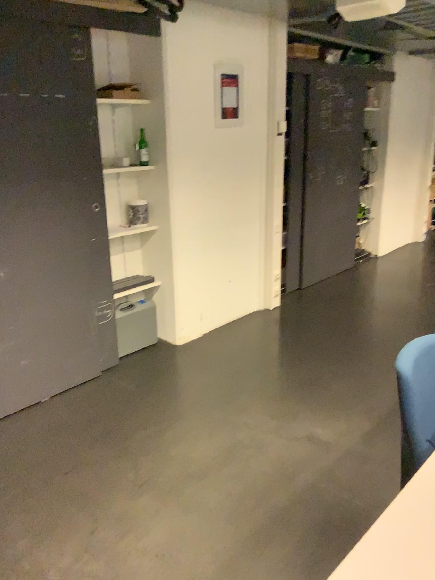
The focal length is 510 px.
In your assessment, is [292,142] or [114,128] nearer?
[114,128]

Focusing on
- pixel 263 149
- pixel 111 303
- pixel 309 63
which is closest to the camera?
pixel 111 303

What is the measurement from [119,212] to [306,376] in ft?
5.19

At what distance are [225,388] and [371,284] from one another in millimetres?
2427

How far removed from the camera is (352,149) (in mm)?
4962

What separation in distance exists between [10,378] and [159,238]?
137 cm

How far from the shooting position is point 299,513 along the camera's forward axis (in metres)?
2.08

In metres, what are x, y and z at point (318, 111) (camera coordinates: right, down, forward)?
(0.90, -1.60, 4.55)

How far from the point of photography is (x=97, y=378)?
3.21 meters

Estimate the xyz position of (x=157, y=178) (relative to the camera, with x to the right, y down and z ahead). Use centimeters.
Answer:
(-41, -76, 346)

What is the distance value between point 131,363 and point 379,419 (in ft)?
5.23

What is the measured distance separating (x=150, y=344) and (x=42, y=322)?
3.27 feet

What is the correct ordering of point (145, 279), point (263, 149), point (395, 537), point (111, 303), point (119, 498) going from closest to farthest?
point (395, 537) < point (119, 498) < point (111, 303) < point (145, 279) < point (263, 149)

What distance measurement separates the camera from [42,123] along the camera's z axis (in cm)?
262

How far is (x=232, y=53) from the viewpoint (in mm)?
3552

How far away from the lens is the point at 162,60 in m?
3.16

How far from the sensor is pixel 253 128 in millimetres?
3876

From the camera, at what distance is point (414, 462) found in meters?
1.39

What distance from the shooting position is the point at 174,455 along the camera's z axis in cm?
245

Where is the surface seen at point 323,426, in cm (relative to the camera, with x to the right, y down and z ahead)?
(55, 70, 266)

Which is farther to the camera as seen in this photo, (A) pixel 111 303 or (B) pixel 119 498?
(A) pixel 111 303

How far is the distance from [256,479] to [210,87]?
2528mm

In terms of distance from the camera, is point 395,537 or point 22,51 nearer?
point 395,537
